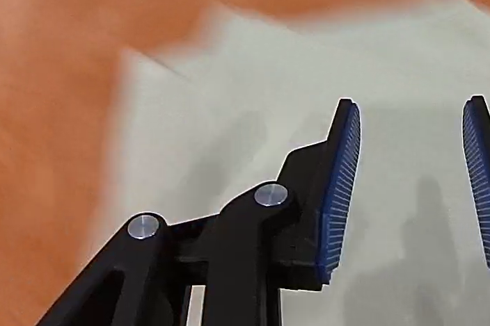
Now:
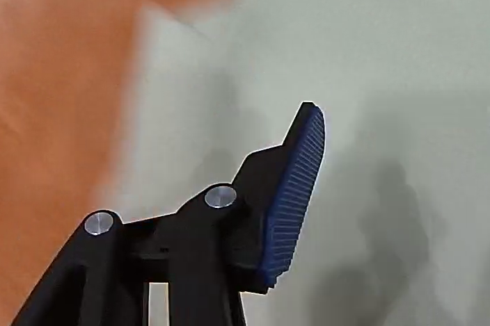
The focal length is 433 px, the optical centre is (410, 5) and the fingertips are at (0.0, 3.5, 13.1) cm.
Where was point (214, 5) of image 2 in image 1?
[192, 50]
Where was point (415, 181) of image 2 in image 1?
[392, 213]
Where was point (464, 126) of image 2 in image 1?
[438, 165]
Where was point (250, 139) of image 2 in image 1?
[234, 180]
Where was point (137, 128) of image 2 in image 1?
[123, 169]
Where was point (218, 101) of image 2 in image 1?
[201, 144]
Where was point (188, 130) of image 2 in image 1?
[173, 172]
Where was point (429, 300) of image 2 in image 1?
[409, 316]
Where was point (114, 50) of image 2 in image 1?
[97, 87]
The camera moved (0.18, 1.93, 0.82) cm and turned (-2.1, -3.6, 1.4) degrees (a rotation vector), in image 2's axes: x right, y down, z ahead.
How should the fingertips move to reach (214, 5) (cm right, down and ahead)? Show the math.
Match in image 1: (192, 50)
Lens distortion: too large to triangulate
Depth by eye ~ 22.9 cm
Right of the camera ~ -11.2 cm
Down from the camera ~ 0.0 cm
From the fingertips = (right, down, depth) - fingertips = (-11.2, 0.0, 22.9) - (0.0, 3.5, 13.1) = (-11.2, -3.5, 9.8) cm
Between the fingers? no
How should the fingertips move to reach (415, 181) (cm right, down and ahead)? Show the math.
Match in image 1: (392, 213)
Lens distortion: too large to triangulate
Depth by eye ~ 18.2 cm
Right of the camera ~ 0.2 cm
Down from the camera ~ 7.9 cm
From the fingertips = (right, down, depth) - fingertips = (0.2, 7.9, 18.2) - (0.0, 3.5, 13.1) = (0.2, 4.4, 5.1) cm
Between the fingers? no
